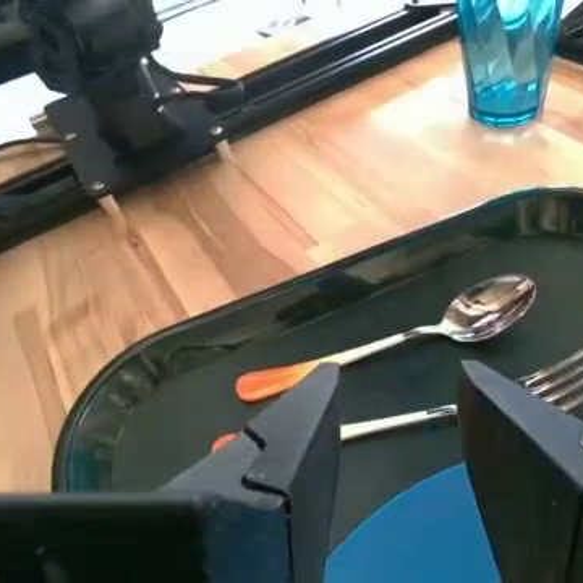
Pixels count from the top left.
[request] Wedging a spacer between the spoon at pixel [476, 308] and the fork at pixel [572, 376], should it be placed just right or left of the spoon at pixel [476, 308] in the image?
[reply] Right
[request] If a pointer moved straight across the picture from left to right, would it pass the fork at pixel [572, 376] before the spoon at pixel [476, 308]?
[reply] No
